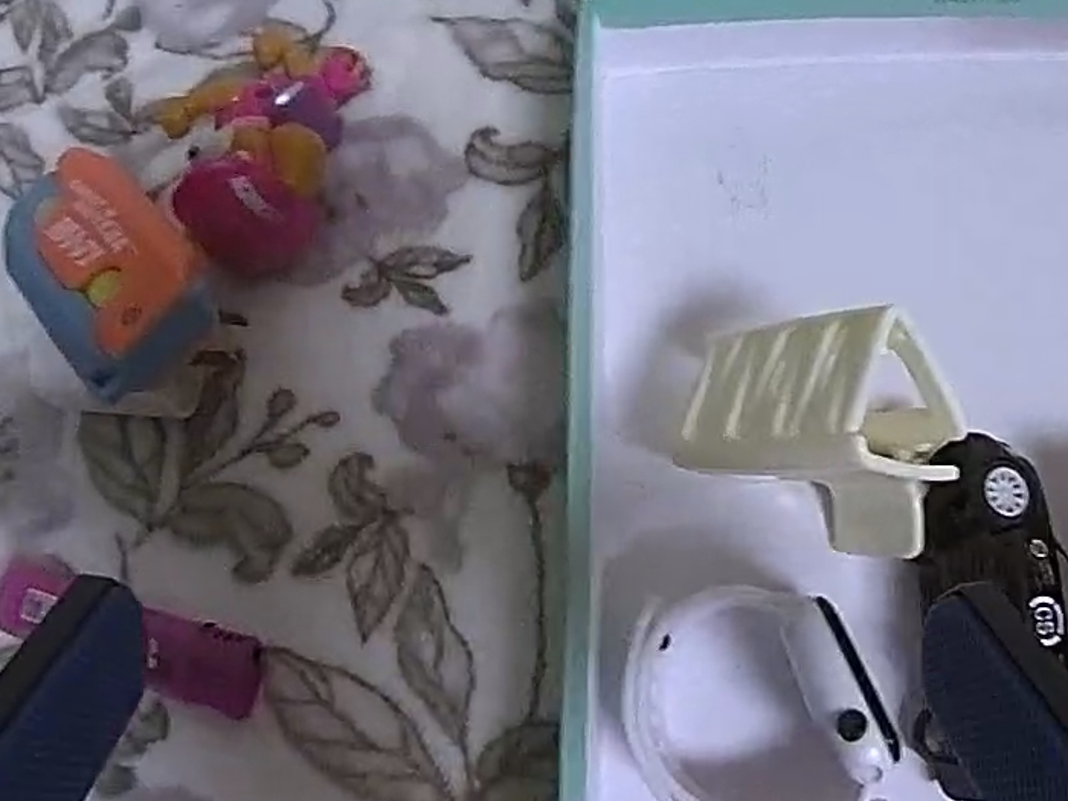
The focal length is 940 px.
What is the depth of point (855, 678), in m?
0.150
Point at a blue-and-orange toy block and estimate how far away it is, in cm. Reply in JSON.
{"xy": [110, 281], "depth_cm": 20.9}
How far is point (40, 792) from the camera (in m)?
0.076
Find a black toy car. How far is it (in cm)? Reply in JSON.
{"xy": [992, 533], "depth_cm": 16.1}
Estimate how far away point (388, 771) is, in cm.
18.8
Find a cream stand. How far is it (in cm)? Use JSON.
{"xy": [809, 403], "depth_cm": 16.1}
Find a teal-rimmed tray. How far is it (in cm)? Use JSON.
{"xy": [739, 176], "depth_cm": 24.3}
